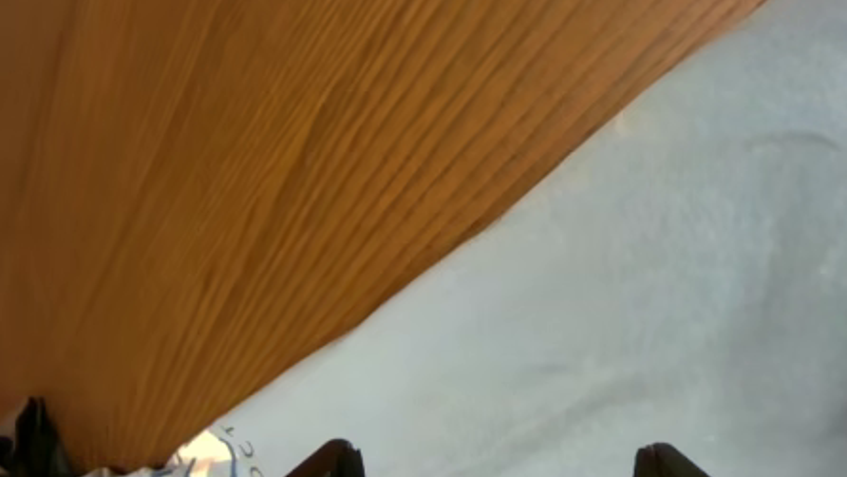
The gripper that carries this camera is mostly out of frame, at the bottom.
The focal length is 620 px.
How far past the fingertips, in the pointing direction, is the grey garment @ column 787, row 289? 9.4 cm.
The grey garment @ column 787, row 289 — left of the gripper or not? No.
